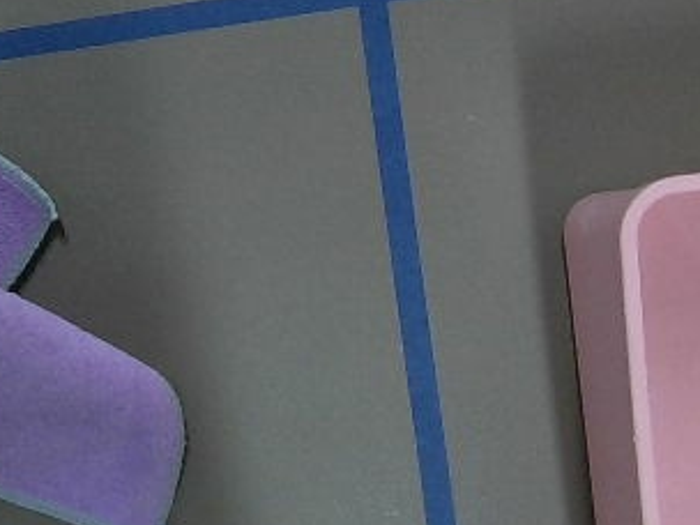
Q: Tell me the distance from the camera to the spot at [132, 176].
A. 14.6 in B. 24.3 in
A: A
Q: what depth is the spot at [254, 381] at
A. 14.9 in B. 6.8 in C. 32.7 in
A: A
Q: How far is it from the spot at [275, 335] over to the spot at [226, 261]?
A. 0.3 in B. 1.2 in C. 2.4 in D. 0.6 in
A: B
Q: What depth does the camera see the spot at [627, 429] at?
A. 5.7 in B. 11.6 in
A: B
